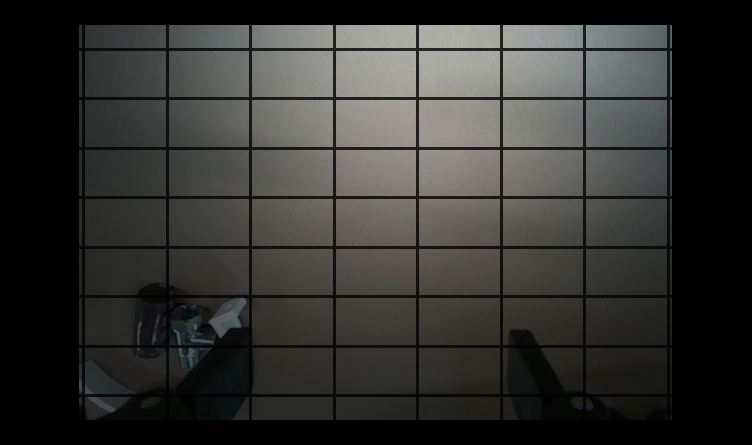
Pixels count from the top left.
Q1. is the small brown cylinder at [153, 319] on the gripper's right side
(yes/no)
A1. no

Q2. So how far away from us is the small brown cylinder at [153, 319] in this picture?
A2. roughly 0.369m

